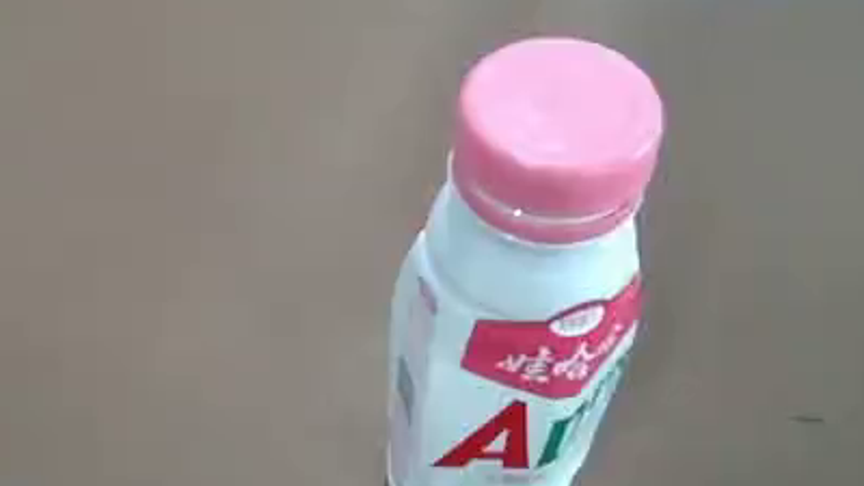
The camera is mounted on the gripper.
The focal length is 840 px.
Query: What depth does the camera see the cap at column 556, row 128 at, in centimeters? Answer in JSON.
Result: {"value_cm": 15.9}
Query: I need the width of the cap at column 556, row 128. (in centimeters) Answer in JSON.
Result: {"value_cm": 3.8}
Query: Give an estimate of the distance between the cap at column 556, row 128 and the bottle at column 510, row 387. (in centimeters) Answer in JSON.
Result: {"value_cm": 7.1}
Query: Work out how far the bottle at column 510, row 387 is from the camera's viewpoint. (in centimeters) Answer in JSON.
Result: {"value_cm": 20.2}
